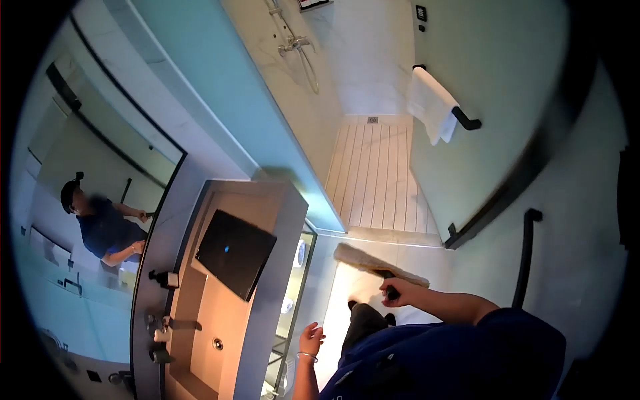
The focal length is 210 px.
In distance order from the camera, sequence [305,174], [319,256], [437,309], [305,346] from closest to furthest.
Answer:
[437,309]
[305,346]
[305,174]
[319,256]

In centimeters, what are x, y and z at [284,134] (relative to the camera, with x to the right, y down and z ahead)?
(-11.2, -18.8, 58.4)

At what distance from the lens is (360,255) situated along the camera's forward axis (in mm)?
609

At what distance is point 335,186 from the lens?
161.5cm

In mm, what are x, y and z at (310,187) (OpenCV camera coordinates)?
(-47, -43, 854)

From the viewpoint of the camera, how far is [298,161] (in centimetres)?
71.4

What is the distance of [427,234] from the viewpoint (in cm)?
125.0

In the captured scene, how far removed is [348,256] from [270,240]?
0.247m

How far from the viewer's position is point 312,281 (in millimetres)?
1304

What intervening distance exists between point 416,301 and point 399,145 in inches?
57.44

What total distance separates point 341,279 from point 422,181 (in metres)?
0.908

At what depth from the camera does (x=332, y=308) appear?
1.183m

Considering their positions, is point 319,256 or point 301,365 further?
point 319,256

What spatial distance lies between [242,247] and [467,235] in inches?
43.40

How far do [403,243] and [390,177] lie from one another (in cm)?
52.9

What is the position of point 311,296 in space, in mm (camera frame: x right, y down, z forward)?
(-67, 662, 1262)

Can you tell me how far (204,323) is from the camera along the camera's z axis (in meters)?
0.688

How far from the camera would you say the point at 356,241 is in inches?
54.15

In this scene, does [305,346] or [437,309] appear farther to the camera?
[305,346]

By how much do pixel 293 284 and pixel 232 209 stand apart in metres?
0.550

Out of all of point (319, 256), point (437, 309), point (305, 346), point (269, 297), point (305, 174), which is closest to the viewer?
point (437, 309)

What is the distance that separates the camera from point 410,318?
3.286 ft
